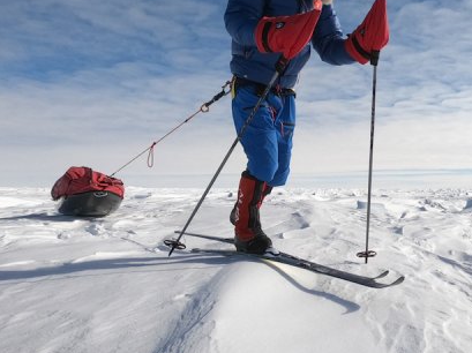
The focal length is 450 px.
The red glove at pixel [369, 34] sits 2.58 m from the camera.
Looking at the ski at pixel [297, 264] and the blue parka at pixel [276, 2], what sits nearer the lens is the ski.
